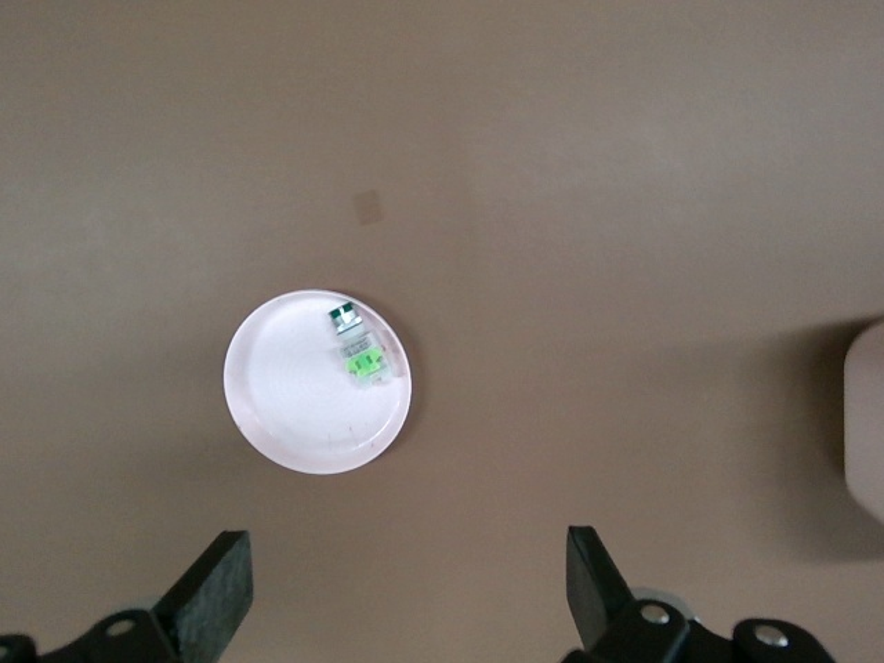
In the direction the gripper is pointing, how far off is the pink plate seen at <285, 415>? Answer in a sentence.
Along where the gripper points, the separation between its tips and the pink plate seen at <285, 415> is 0.377 metres.
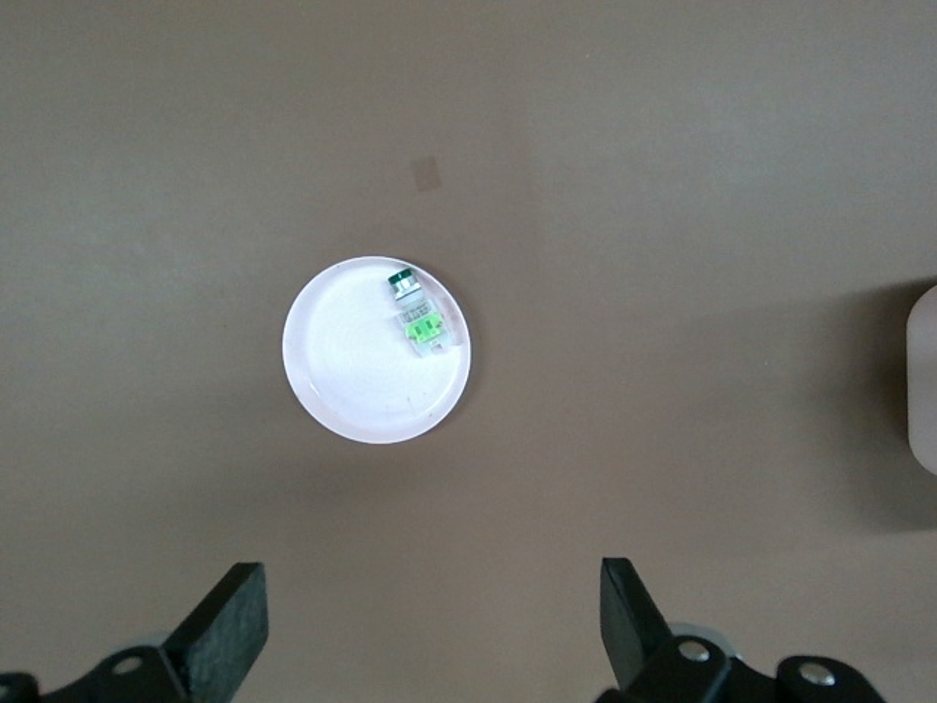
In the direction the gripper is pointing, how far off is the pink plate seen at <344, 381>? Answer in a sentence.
Along where the gripper points, the separation between its tips and the pink plate seen at <344, 381> is 0.411 metres.
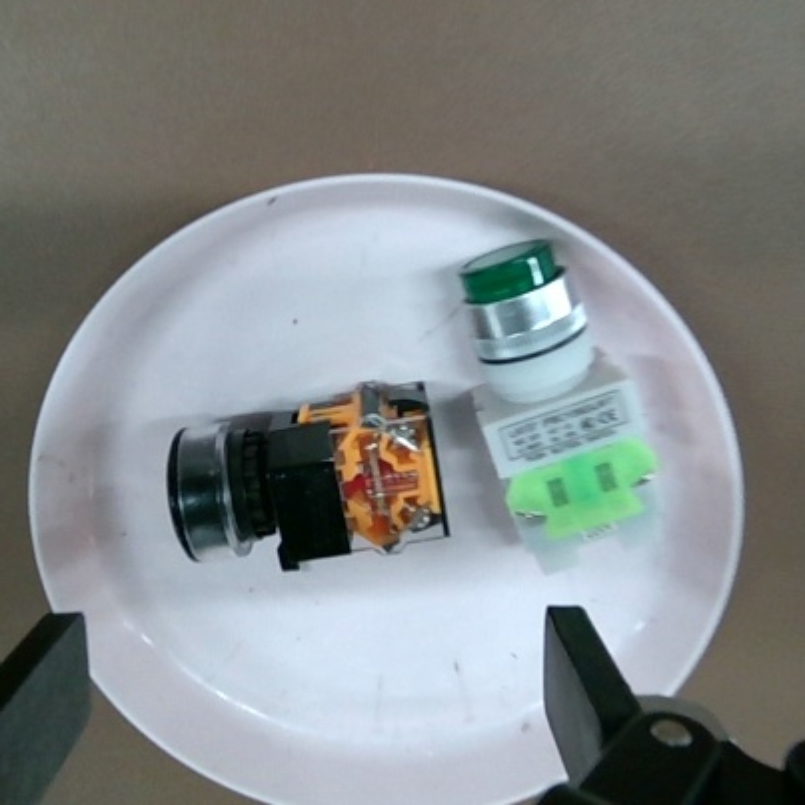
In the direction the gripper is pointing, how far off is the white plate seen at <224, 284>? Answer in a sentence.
Along where the gripper points, the separation between its tips and the white plate seen at <224, 284> is 0.044 metres.
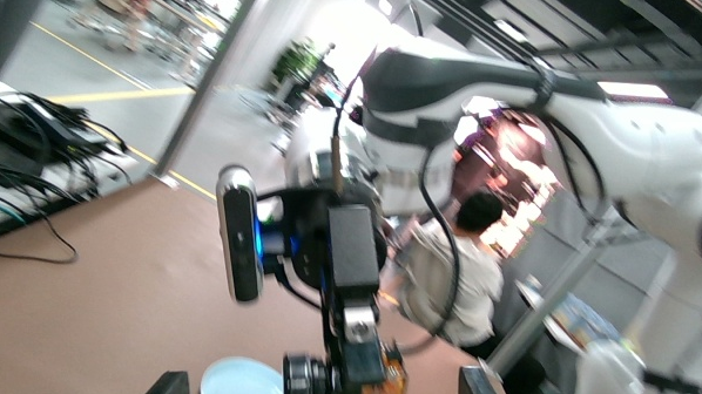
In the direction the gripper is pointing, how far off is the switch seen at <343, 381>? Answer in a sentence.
Along where the gripper points, the separation between its tips and the switch seen at <343, 381> is 0.155 metres.
